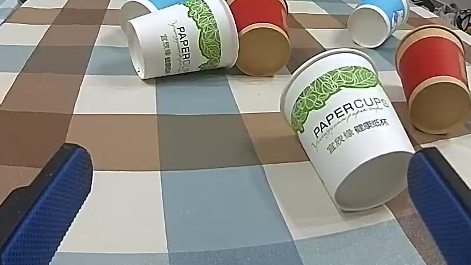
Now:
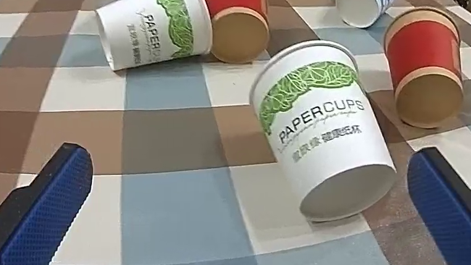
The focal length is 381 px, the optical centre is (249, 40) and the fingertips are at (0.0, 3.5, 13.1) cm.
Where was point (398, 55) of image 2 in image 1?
[410, 68]
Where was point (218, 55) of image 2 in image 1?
[243, 68]
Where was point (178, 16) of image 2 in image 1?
[208, 29]
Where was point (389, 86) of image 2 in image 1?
[401, 97]
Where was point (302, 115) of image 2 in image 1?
[335, 111]
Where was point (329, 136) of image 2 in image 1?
[361, 128]
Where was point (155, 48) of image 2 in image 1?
[185, 58]
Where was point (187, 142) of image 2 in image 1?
[220, 143]
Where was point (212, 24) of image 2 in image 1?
[238, 38]
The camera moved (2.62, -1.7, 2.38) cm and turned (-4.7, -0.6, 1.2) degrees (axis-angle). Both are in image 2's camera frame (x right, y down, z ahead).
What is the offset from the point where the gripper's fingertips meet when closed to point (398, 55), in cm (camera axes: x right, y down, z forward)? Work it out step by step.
Same point in image 1: (410, 68)
Lens distortion: too large to triangulate
Estimated depth ≈ 29.8 cm
Right of the camera ≈ 12.3 cm
Down from the camera ≈ 1.2 cm
From the fingertips = (right, down, depth) - fingertips = (12.3, 1.2, 29.8) - (0.0, 3.5, 13.1) = (12.3, -2.3, 16.7) cm
Would the fingertips close on that exact spot? no
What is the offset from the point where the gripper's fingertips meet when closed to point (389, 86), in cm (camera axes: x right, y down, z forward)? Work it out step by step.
Same point in image 1: (401, 97)
Lens distortion: too large to triangulate
Estimated depth ≈ 33.6 cm
Right of the camera ≈ 13.0 cm
Down from the camera ≈ 4.2 cm
From the fingertips = (right, down, depth) - fingertips = (13.0, 4.2, 33.6) - (0.0, 3.5, 13.1) = (13.0, 0.7, 20.5) cm
Would the fingertips close on that exact spot? no
